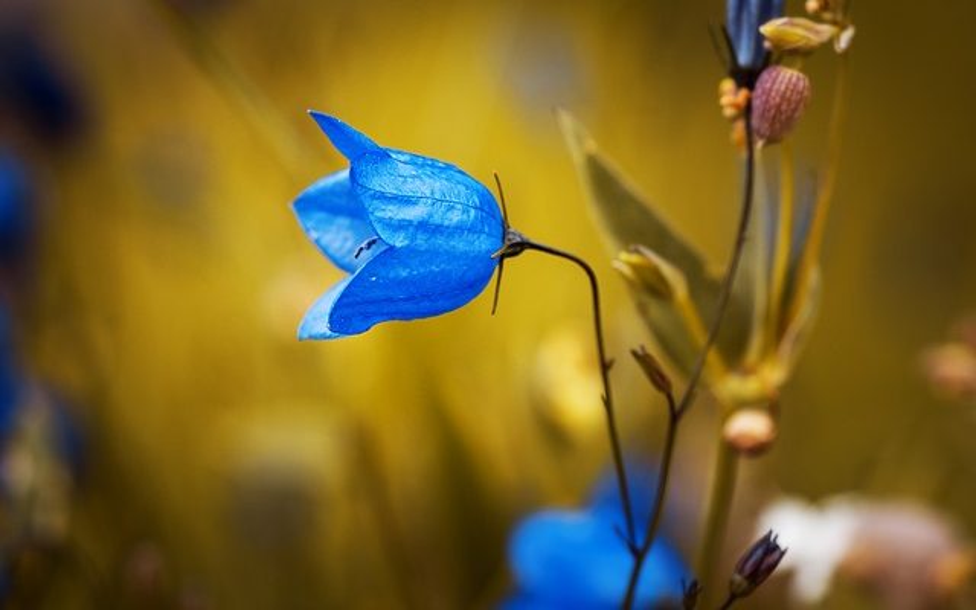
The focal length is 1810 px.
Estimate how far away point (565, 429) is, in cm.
25.0
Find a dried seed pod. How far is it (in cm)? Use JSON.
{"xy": [778, 102], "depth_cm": 16.1}
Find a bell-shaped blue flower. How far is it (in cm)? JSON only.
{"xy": [395, 235], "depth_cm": 15.8}
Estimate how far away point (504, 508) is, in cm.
26.4
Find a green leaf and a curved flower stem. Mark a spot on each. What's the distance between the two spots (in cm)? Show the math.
Green leaf: at (659, 238), depth ≈ 18.3 cm
Curved flower stem: at (604, 371), depth ≈ 16.3 cm
Difference across the image ≈ 1.4 cm
Depth difference = 18.3 − 16.3 = 2.0 cm
Distance = √(difference across the image² + depth difference²) = √(1.4² + 2.0²) = 2.4 cm
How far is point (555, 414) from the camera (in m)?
0.250
